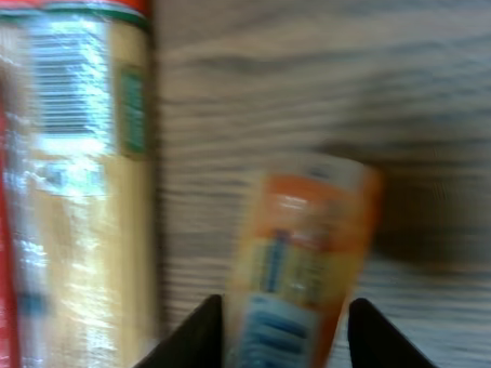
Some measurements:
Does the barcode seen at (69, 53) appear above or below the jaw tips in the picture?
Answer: Above.
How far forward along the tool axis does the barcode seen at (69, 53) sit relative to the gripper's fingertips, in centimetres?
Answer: 4.9 centimetres.
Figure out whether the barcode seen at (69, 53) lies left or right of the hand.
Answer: Left.
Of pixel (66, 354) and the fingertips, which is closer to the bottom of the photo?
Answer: Pixel (66, 354).
